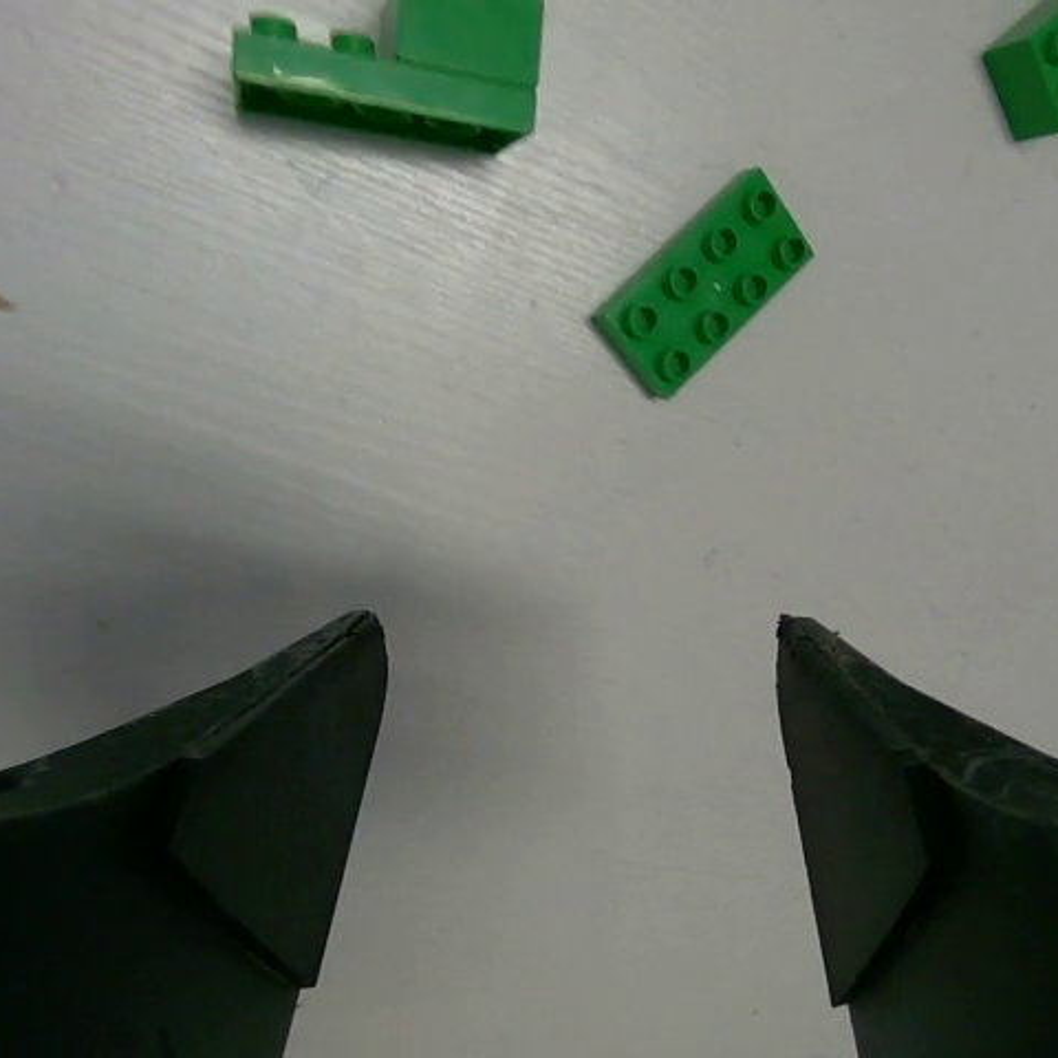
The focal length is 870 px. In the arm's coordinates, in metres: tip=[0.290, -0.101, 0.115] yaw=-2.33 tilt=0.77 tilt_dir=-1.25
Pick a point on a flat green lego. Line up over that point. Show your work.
Flat green lego: at (704, 283)
Where the gripper would land: (437, 523)
Gap right in the picture: about 0.075 m
Gap up in the picture: about 0.065 m
Picture right, in the arm's axes = (cos(yaw), sin(yaw)) = (cos(-2.33), sin(-2.33)) = (-0.688, -0.725)
Picture up, in the arm's axes = (-sin(yaw), cos(yaw)) = (0.725, -0.688)
Move = gap right * picture right + gap up * picture up = 0.075 * (-0.688, -0.725) + 0.065 * (0.725, -0.688) = (-0.004, -0.099) m
New position = tip + move = (0.290, -0.101) + (-0.004, -0.099) = (0.286, -0.200) m
Length of the move = sqrt((-0.004)^2 + (-0.099)^2) = 0.099 m
Lined up before moving (within 0.02 m)? 0.099 >= 0.02, so no
